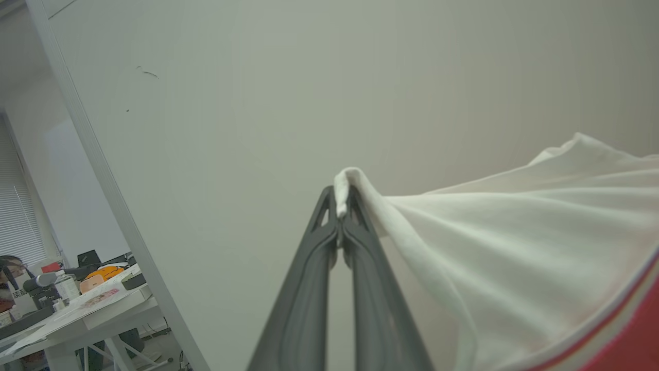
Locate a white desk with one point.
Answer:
(103, 331)

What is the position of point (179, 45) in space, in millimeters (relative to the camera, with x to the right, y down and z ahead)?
(-200, -177, 331)

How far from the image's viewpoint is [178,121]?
34.0 cm

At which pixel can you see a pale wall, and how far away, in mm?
(309,103), 324 mm

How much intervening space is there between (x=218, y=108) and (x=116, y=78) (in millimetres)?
159

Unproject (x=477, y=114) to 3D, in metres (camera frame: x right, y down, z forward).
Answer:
(0.184, -0.078, 0.308)

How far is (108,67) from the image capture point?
0.341m

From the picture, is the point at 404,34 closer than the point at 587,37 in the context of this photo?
Yes

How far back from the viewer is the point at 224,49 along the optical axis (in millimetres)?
327

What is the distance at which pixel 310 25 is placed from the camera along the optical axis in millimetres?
315

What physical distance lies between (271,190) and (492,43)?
33.5cm

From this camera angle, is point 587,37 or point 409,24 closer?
point 409,24

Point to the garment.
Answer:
(514,247)

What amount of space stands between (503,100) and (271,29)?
30.7 centimetres

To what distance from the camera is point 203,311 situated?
0.365 m

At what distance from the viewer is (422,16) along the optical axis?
30.3 centimetres

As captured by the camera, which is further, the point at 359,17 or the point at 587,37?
the point at 587,37

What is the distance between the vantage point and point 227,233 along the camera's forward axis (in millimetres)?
348

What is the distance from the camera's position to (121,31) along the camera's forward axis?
1.098 feet

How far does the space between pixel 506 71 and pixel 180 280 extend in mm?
522
